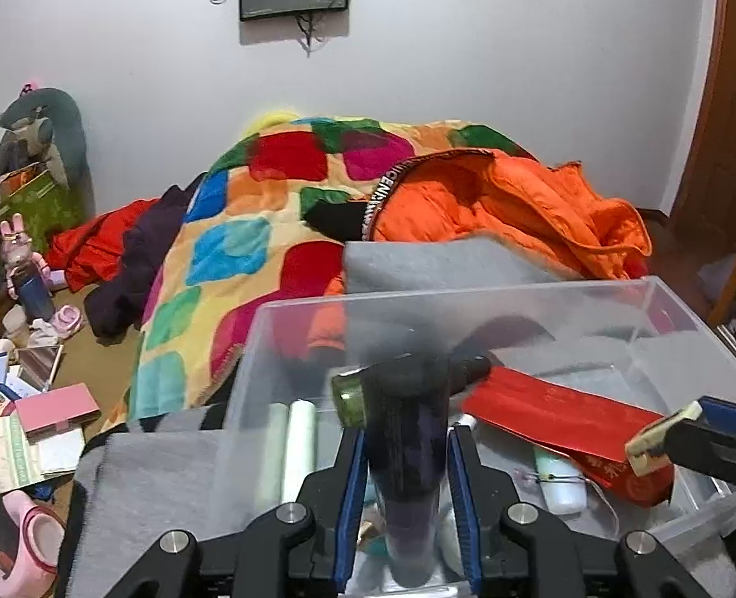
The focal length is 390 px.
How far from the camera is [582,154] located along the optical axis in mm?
1716

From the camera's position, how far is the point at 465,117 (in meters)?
1.569

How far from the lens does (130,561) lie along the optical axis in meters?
0.149

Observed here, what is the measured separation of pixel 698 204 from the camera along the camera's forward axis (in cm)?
158.6

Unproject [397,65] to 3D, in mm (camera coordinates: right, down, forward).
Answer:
(94, -957, 1397)

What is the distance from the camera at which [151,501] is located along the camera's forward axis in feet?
0.593

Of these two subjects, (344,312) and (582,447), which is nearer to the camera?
(582,447)

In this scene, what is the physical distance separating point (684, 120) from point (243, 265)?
2.448m

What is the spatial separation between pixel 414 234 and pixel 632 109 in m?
1.947

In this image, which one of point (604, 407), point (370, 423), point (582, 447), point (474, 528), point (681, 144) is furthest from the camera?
point (681, 144)

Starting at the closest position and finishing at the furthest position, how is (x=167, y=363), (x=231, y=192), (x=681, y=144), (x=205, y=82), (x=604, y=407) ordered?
1. (x=604, y=407)
2. (x=167, y=363)
3. (x=231, y=192)
4. (x=205, y=82)
5. (x=681, y=144)

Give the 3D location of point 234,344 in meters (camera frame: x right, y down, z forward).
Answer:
(-0.142, 0.045, 0.397)

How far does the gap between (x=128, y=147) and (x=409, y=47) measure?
1241 millimetres

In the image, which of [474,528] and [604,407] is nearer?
[474,528]

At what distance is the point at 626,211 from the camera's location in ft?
1.528

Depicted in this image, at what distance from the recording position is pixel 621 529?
14.6cm

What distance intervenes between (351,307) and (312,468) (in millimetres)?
90

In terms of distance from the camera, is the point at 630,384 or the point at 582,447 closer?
the point at 582,447

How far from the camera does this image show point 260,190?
2.139 ft

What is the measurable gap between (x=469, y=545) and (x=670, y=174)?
2.633 meters

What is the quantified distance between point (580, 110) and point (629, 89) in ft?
1.113

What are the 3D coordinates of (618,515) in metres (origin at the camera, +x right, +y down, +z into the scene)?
(0.131, 0.113, 0.153)

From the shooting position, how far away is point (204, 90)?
4.377 feet
